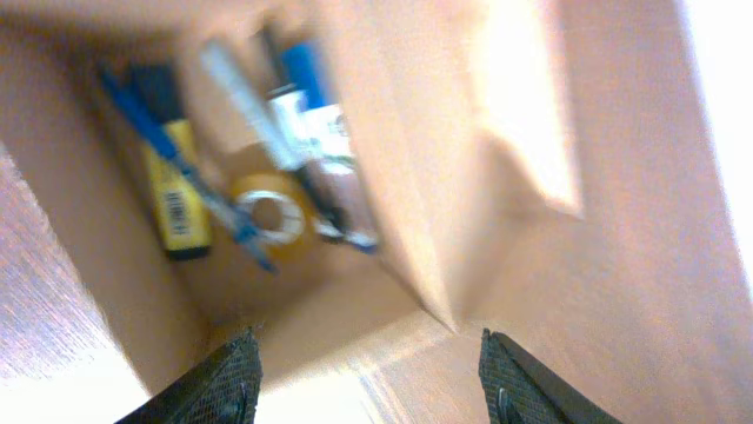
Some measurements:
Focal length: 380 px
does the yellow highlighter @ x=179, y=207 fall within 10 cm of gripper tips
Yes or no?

no

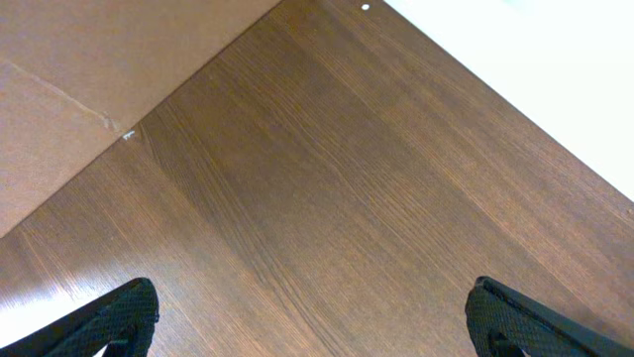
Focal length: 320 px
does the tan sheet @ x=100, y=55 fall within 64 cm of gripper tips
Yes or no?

yes

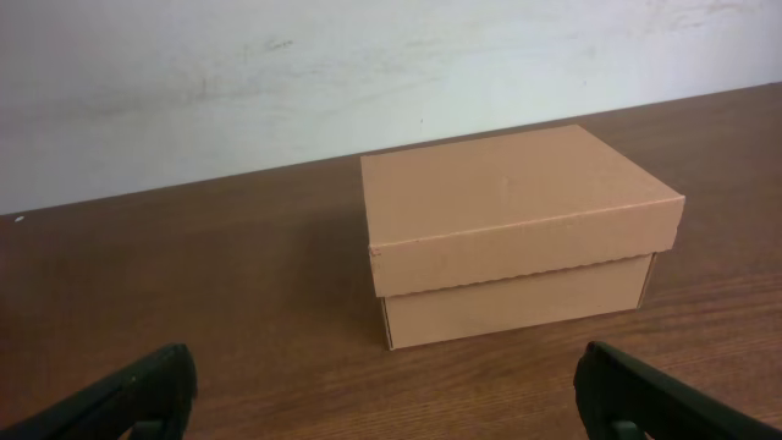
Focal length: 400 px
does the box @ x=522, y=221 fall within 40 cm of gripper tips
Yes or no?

yes

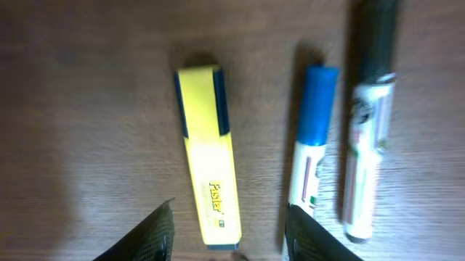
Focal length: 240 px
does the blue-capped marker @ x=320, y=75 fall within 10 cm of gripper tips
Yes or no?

yes

